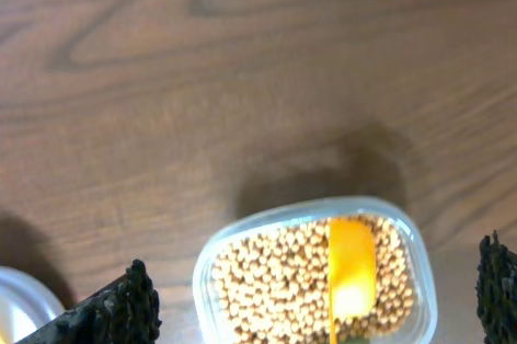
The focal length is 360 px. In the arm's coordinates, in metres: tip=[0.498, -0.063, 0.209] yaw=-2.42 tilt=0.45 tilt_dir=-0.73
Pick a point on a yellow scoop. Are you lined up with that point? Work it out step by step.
Yellow scoop: pixel (352, 240)
Where the gripper would land: (315, 213)
Error right in the image: about 0.024 m
Error up in the image: about -0.014 m
Image right, in the arm's axes = (cos(yaw), sin(yaw)) = (cos(-2.42), sin(-2.42)) = (-0.751, -0.661)
Image up, in the arm's axes = (-sin(yaw), cos(yaw)) = (0.661, -0.751)
Move = error right * image right + error up * image up = 0.024 * (-0.751, -0.661) + (-0.014) * (0.661, -0.751) = (-0.027, -0.005) m
Goal = tip + move = (0.498, -0.063) + (-0.027, -0.005) = (0.471, -0.068) m
Length of the move = sqrt((-0.027)^2 + (-0.005)^2) = 0.027 m
Lined up (within 0.02 m)? 0.027 >= 0.02, so no
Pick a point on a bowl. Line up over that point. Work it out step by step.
Bowl: pixel (302, 209)
Where the gripper would land: (315, 213)
Error right in the image: about -0.009 m
Error up in the image: about 0.002 m
Image right, in the arm's axes = (cos(yaw), sin(yaw)) = (cos(-2.42), sin(-2.42)) = (-0.751, -0.661)
Image up, in the arm's axes = (-sin(yaw), cos(yaw)) = (0.661, -0.751)
Move = error right * image right + error up * image up = -0.009 * (-0.751, -0.661) + 0.002 * (0.661, -0.751) = (0.008, 0.004) m
Goal = tip + move = (0.498, -0.063) + (0.008, 0.004) = (0.506, -0.059) m
Length of the move = sqrt(0.008^2 + 0.004^2) = 0.009 m
Lined up already (within 0.02 m)? 0.009 < 0.02, so yes
